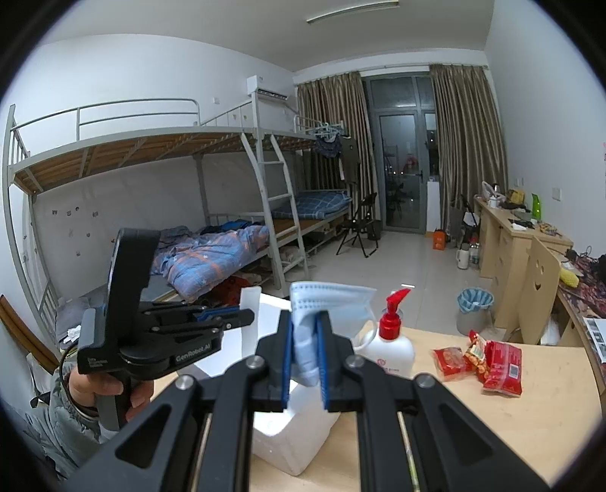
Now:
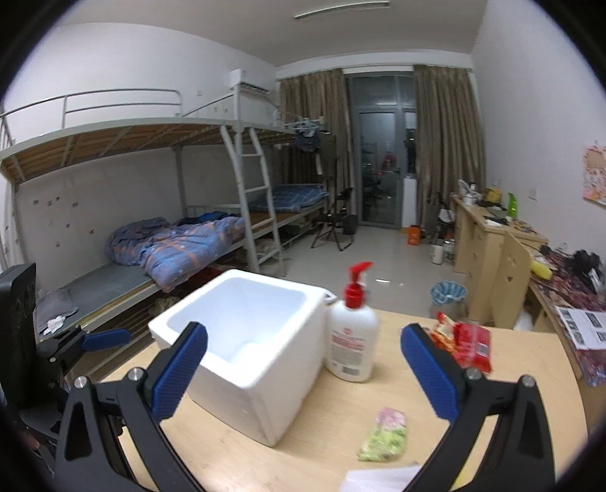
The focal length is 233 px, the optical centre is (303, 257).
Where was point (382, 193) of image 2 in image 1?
[405, 196]
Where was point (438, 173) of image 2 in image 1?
[461, 175]
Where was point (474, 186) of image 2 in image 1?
[496, 188]
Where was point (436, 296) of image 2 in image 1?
[463, 304]
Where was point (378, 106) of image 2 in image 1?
[397, 109]
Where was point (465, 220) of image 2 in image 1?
[490, 224]
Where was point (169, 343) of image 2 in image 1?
hidden
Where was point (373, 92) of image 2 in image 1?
[391, 94]
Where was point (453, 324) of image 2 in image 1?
[485, 343]
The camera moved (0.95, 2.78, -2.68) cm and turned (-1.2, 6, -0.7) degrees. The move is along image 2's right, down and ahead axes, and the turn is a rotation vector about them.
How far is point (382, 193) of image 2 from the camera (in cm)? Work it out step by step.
Match in image 1: (405, 196)
Lens distortion: too large to triangulate
Depth ≈ 354.4 cm
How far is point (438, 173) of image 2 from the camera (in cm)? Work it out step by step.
Match in image 1: (461, 175)
Lens distortion: too large to triangulate
Depth ≈ 281.4 cm
